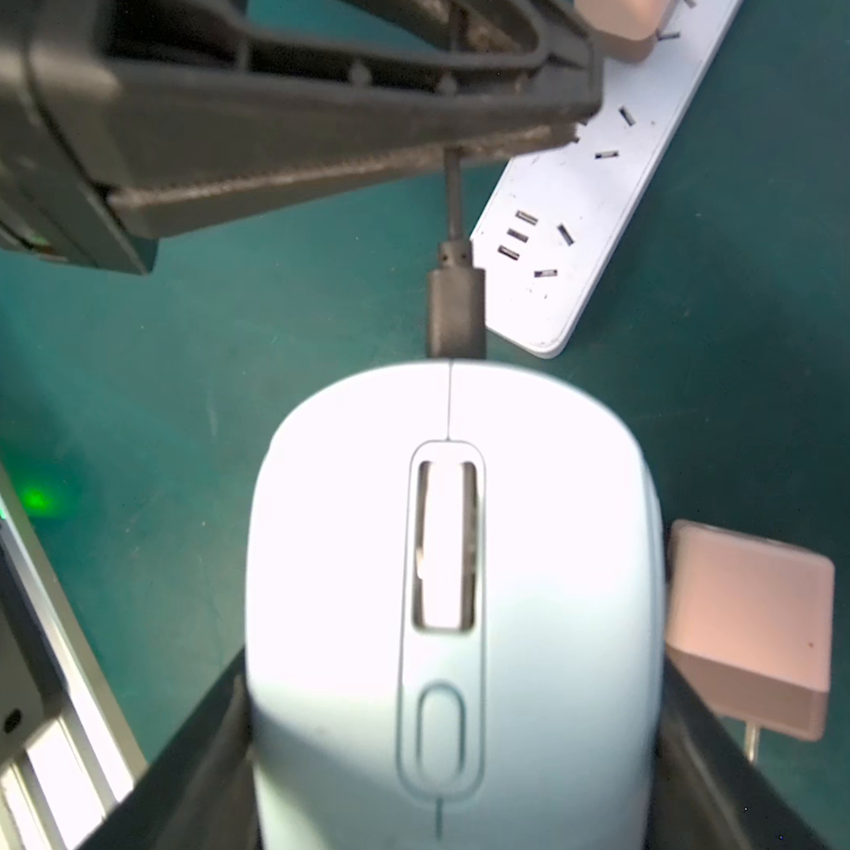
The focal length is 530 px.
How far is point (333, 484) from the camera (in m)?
0.074
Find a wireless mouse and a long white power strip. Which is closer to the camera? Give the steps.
Wireless mouse: at (455, 535), depth ≈ 6.9 cm
Long white power strip: at (566, 195), depth ≈ 17.7 cm
Depths: 6.9 < 17.7
Answer: wireless mouse
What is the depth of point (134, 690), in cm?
22.3
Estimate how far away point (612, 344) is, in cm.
19.2
